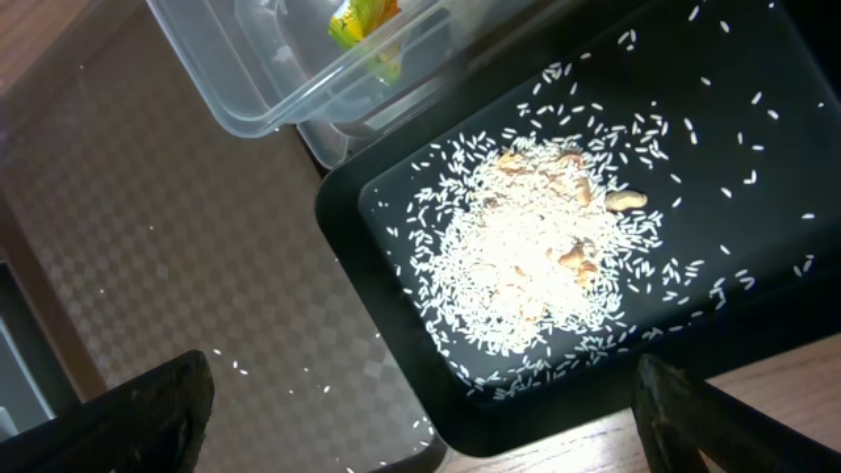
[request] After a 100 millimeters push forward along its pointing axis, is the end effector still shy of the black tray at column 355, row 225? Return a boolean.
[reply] True
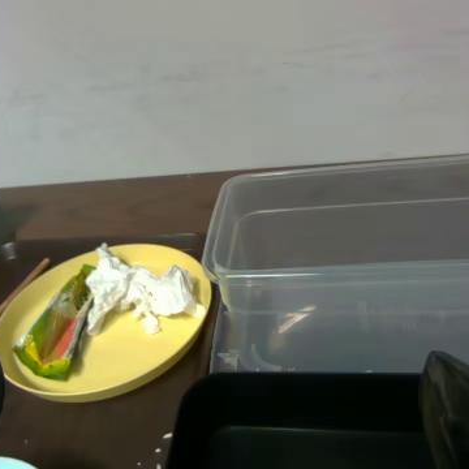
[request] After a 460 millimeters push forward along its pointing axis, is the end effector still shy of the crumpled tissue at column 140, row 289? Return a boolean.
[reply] False
